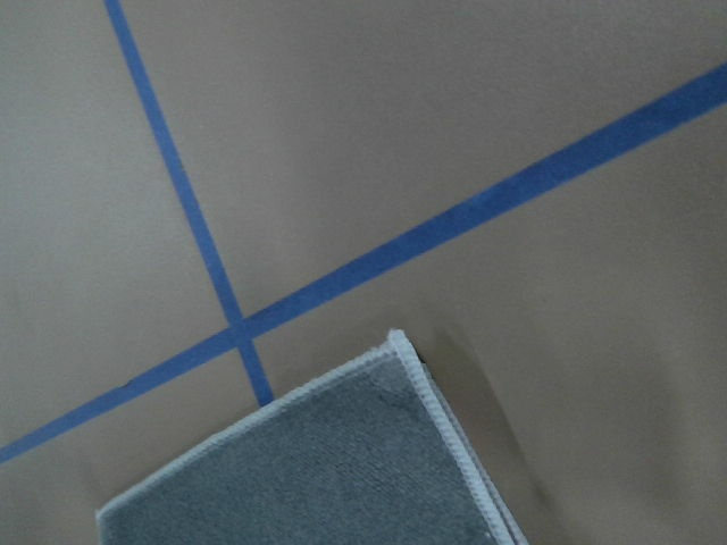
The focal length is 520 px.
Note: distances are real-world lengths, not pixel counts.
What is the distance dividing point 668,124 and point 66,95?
263 mm

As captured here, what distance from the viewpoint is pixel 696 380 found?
0.15m

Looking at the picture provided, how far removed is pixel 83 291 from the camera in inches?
10.64

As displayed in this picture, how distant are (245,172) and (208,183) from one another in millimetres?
21

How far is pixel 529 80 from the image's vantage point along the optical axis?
15.9cm

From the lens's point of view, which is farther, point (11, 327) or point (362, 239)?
point (11, 327)

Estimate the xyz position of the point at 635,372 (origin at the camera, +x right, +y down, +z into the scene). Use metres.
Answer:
(0.080, 0.030, 0.155)

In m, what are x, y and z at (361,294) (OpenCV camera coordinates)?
(-0.001, 0.009, 0.194)

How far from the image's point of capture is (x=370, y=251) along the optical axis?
0.19 m

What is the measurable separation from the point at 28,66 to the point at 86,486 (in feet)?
0.74

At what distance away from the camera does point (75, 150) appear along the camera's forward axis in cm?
26.0

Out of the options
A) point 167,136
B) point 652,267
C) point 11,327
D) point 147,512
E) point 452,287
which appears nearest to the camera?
point 652,267

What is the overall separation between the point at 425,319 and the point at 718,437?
0.09 metres

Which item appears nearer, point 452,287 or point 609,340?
point 609,340

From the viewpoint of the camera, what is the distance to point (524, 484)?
6.84 inches

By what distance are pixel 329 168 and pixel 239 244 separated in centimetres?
5.4

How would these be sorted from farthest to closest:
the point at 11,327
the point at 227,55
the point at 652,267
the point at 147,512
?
the point at 11,327 > the point at 147,512 > the point at 227,55 > the point at 652,267

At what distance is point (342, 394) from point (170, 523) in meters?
0.13

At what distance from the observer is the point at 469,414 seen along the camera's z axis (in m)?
0.18

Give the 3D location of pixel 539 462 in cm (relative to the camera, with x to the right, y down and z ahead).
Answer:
(5.7, 6.3, 17.1)

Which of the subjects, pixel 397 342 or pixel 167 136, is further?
pixel 167 136

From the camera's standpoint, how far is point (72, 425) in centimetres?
28.9

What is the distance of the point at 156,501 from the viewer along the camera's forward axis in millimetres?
261
